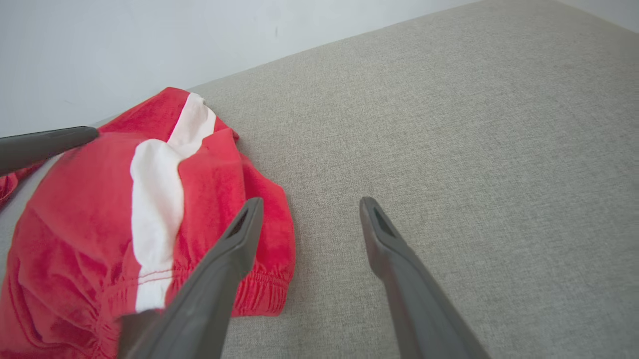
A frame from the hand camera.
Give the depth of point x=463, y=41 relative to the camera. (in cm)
approximately 25.8 centimeters
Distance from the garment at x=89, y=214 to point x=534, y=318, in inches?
approximately 9.2 inches
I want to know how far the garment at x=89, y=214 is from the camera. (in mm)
approximately 131 millimeters
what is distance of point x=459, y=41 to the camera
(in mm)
approximately 259 millimeters
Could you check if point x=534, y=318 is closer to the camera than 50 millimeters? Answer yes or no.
no
